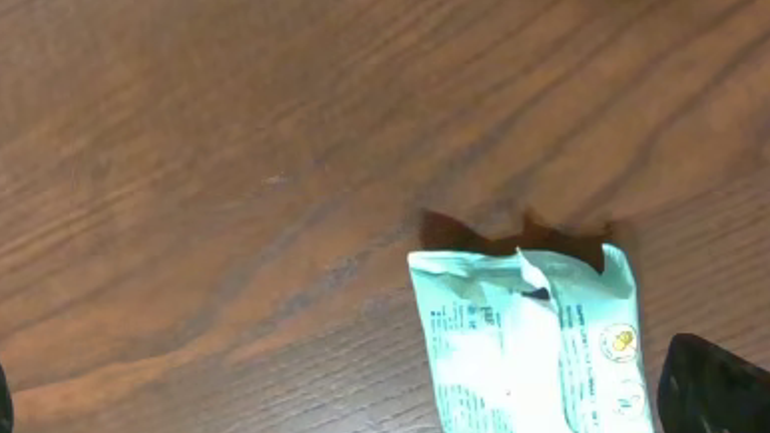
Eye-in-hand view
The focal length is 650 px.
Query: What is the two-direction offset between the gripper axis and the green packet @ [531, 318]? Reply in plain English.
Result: Shift 71 millimeters right and 66 millimeters down.
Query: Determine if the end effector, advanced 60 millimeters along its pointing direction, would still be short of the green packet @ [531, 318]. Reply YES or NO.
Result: YES.
